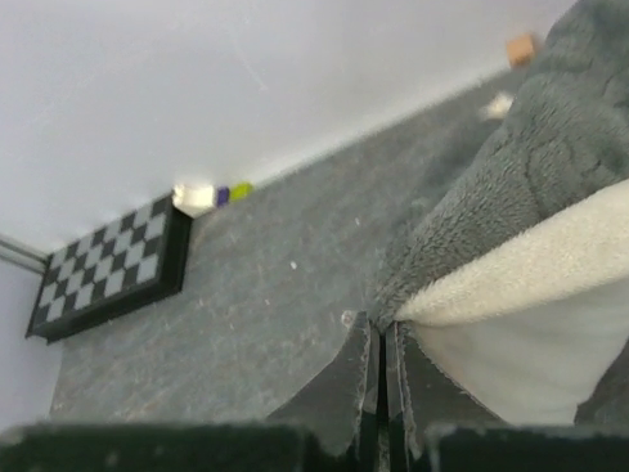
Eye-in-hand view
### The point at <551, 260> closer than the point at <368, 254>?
Yes

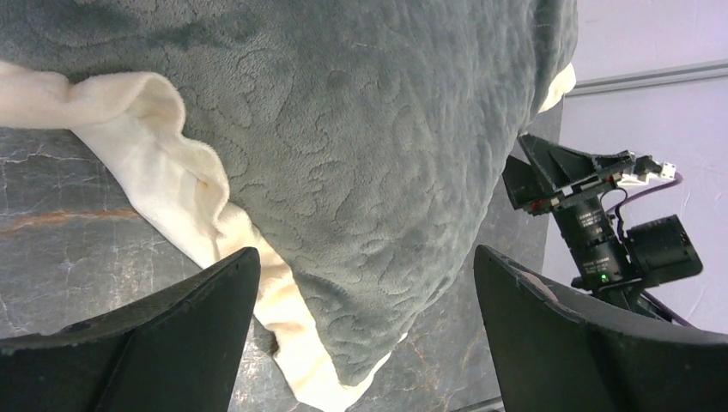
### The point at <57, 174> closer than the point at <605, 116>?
Yes

